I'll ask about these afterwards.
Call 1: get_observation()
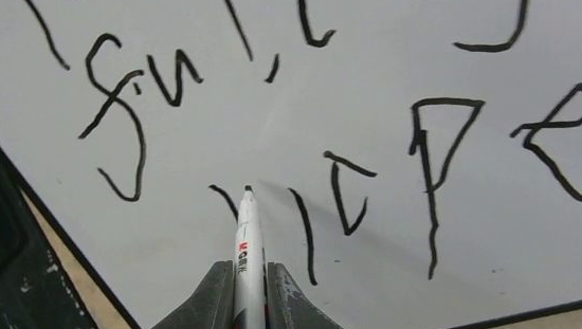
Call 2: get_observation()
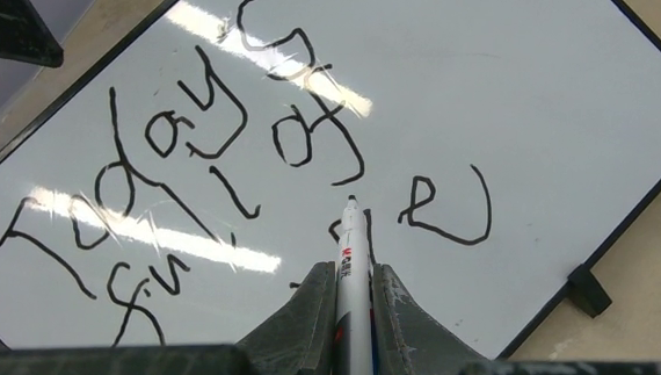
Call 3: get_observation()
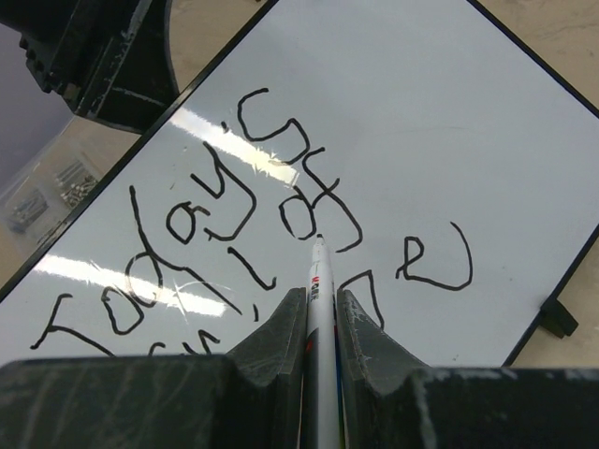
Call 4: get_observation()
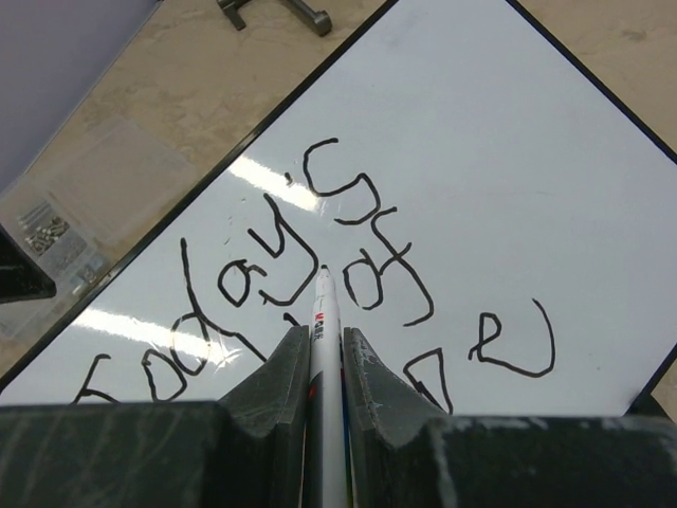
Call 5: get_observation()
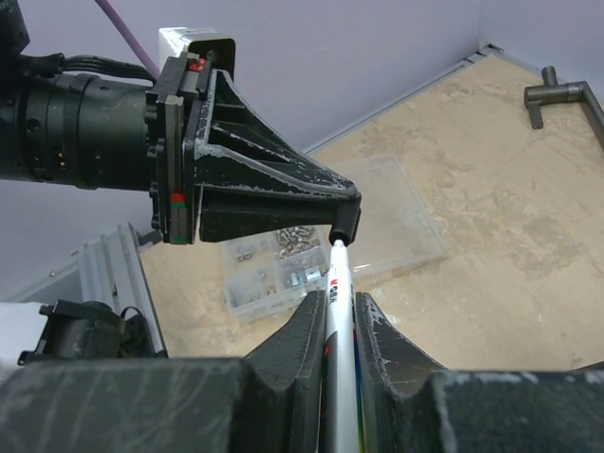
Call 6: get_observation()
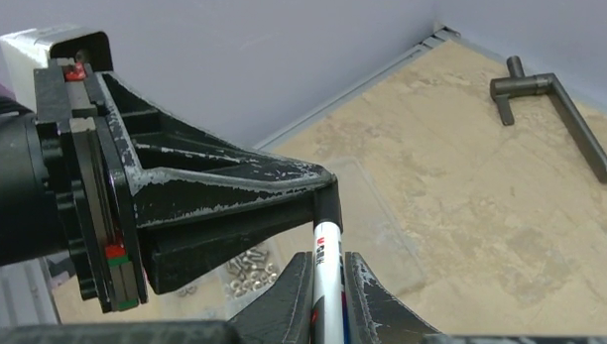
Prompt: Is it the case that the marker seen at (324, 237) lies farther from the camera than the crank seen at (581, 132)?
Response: Nope.

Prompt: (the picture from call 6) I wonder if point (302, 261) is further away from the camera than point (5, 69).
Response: Nope.

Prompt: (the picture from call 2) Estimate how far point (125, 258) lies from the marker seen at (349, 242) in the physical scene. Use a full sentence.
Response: Measured point to point, the marker seen at (349, 242) and point (125, 258) are 0.192 meters apart.

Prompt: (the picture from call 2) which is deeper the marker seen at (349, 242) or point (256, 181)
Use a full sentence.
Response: Given the marker seen at (349, 242) and point (256, 181), the farther one from the lens is point (256, 181).

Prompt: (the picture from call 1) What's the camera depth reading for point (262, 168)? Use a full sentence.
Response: Measured from the camera, point (262, 168) is 0.203 meters away.

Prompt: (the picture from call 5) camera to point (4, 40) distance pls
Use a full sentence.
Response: Along the camera's viewing axis, point (4, 40) is 0.188 meters out.

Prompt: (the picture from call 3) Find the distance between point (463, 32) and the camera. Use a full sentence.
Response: The distance from the camera to point (463, 32) is 0.305 meters.

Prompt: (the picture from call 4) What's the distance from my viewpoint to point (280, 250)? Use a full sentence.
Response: Measured from the camera, point (280, 250) is 0.274 meters away.

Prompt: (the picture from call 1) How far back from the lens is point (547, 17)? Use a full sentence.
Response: Along the camera's viewing axis, point (547, 17) is 0.169 meters out.

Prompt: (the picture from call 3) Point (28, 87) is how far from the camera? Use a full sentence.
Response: Judging by eye, point (28, 87) is 0.668 meters from the camera.

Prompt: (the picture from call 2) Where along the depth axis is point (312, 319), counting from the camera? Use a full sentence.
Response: Point (312, 319) has a depth from the camera of 0.098 meters.

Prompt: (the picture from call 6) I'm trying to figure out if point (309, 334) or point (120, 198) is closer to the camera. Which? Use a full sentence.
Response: From the camera's viewpoint, the closer of point (309, 334) and point (120, 198) is point (309, 334).

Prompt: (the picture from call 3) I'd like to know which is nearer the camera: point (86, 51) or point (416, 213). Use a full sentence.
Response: Of point (86, 51) and point (416, 213), the lower depth value goes to point (86, 51).

